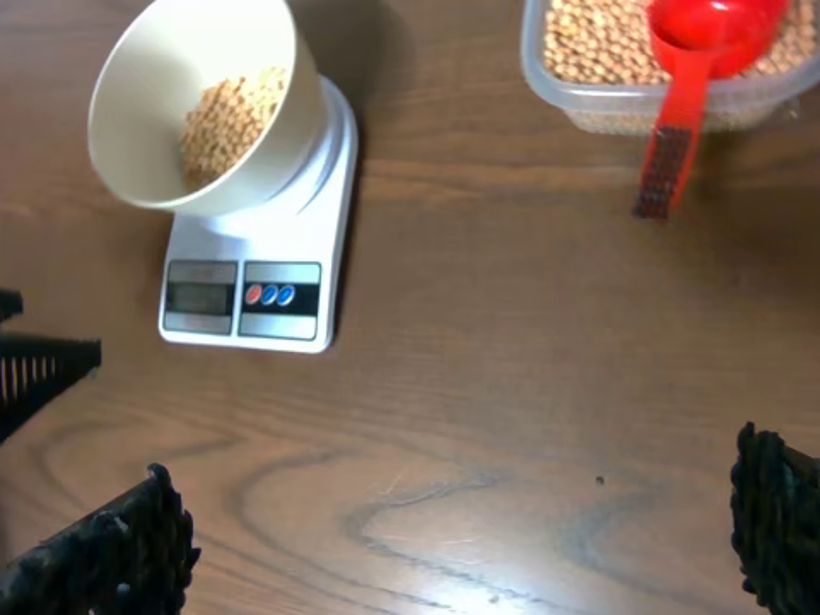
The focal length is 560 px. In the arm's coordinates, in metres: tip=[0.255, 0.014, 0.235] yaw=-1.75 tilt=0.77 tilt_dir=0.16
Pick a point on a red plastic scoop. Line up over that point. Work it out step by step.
Red plastic scoop: at (711, 35)
Where the gripper would land: (572, 482)
Gap right in the image ≈ 0.093 m
Gap up in the image ≈ 0.229 m
Image right, in the arm's axes = (cos(yaw), sin(yaw)) = (cos(-1.75), sin(-1.75)) = (-0.178, -0.984)
Image up, in the arm's axes = (-sin(yaw), cos(yaw)) = (0.984, -0.178)
Move = gap right × image right + gap up × image up = 0.093 × (-0.178, -0.984) + 0.229 × (0.984, -0.178) = (0.209, -0.132) m
Goal = tip + move = (0.255, 0.014) + (0.209, -0.132) = (0.464, -0.118) m
Length of the move = √(0.209² + (-0.132)²) = 0.247 m
Lined up before moving (within 0.02 m)? 0.247 ≥ 0.02, so no
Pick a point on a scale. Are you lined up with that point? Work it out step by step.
Scale: at (251, 265)
Where the gripper would land: (572, 482)
Gap right in the image ≈ -0.218 m
Gap up in the image ≈ 0.149 m
Image right, in the arm's axes = (cos(yaw), sin(yaw)) = (cos(-1.75), sin(-1.75)) = (-0.178, -0.984)
Image up, in the arm's axes = (-sin(yaw), cos(yaw)) = (0.984, -0.178)
Move = gap right × image right + gap up × image up = -0.218 × (-0.178, -0.984) + 0.149 × (0.984, -0.178) = (0.185, 0.188) m
Goal = tip + move = (0.255, 0.014) + (0.185, 0.188) = (0.440, 0.202) m
Length of the move = √(0.185² + 0.188²) = 0.264 m
Lined up (within 0.02 m)? 0.264 ≥ 0.02, so no
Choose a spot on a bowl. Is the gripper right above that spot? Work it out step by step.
Bowl: at (195, 43)
Where the gripper would land: (572, 482)
Gap right in the image ≈ -0.247 m
Gap up in the image ≈ 0.307 m
Image right, in the arm's axes = (cos(yaw), sin(yaw)) = (cos(-1.75), sin(-1.75)) = (-0.178, -0.984)
Image up, in the arm's axes = (-sin(yaw), cos(yaw)) = (0.984, -0.178)
Move = gap right × image right + gap up × image up = -0.247 × (-0.178, -0.984) + 0.307 × (0.984, -0.178) = (0.346, 0.188) m
Goal = tip + move = (0.255, 0.014) + (0.346, 0.188) = (0.601, 0.202) m
Length of the move = √(0.346² + 0.188²) = 0.394 m
Lined up (within 0.02 m)? 0.394 ≥ 0.02, so no
